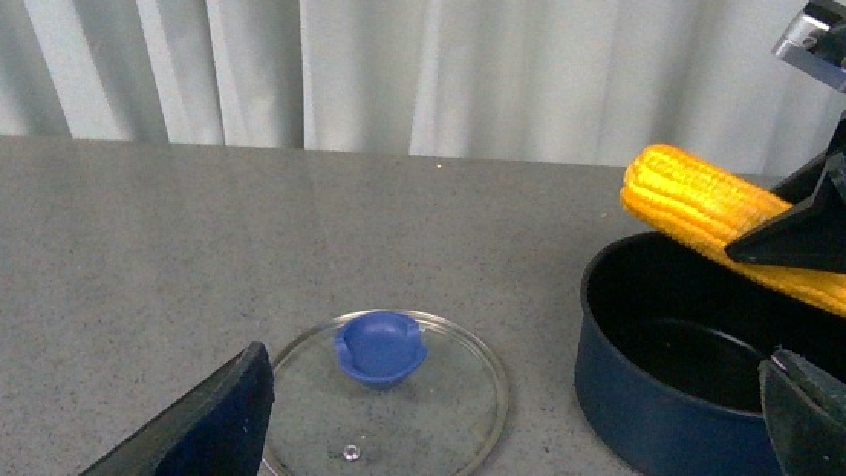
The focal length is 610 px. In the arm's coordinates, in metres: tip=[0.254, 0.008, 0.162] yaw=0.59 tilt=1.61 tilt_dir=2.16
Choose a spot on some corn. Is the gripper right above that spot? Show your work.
Corn: at (712, 204)
Where the gripper would land: below the image
Offset right in the image ~ 0.130 m
Offset up in the image ~ 0.212 m
Image right, in the arm's axes = (cos(yaw), sin(yaw)) = (cos(0.59), sin(0.59)) = (0.831, 0.556)
Image up, in the arm's axes = (-sin(yaw), cos(yaw)) = (-0.556, 0.831)
Move = offset right * image right + offset up * image up = 0.130 * (0.831, 0.556) + 0.212 * (-0.556, 0.831) = (-0.010, 0.248) m
Goal = tip + move = (0.254, 0.008) + (-0.010, 0.248) = (0.244, 0.256) m
Length of the move = sqrt((-0.010)**2 + 0.248**2) = 0.248 m
Lined up (within 0.02 m)? 0.248 >= 0.02, so no
